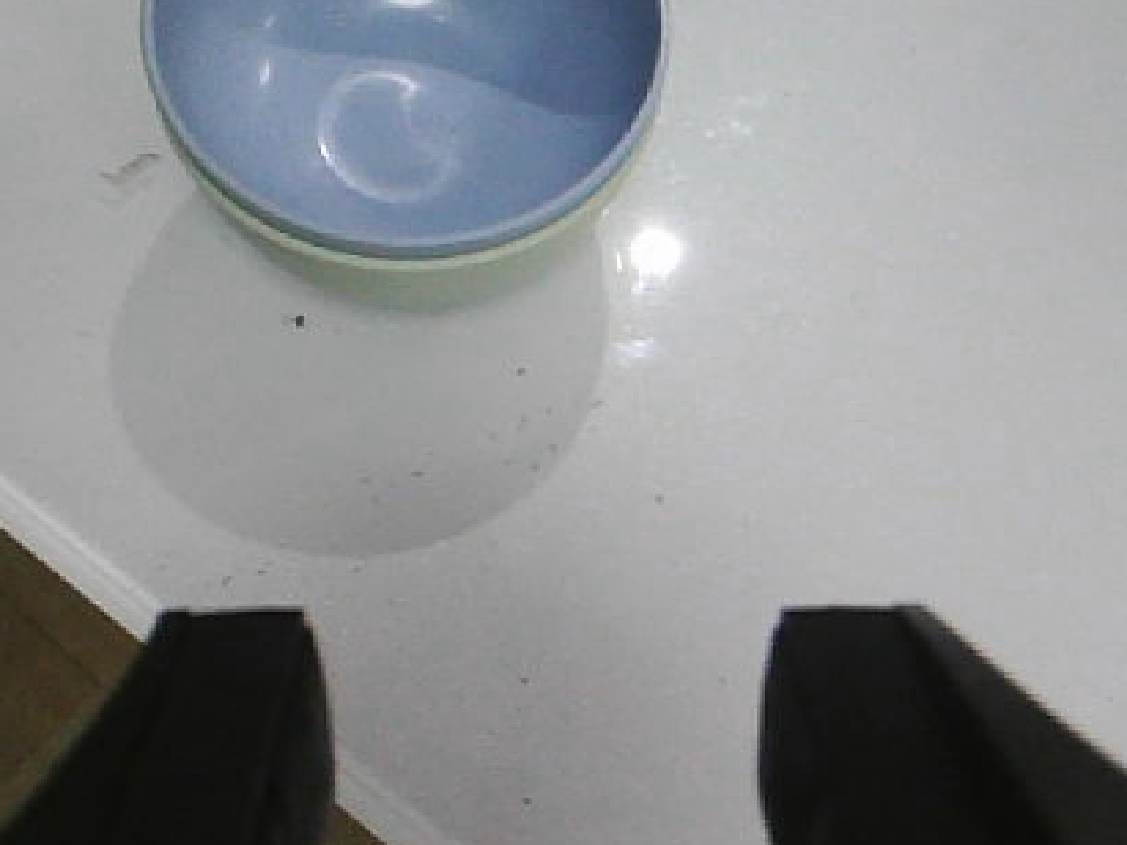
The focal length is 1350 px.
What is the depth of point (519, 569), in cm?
35.3
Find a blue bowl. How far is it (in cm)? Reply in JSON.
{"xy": [401, 9], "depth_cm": 40.3}
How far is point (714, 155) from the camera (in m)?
0.42
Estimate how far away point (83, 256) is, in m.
0.39
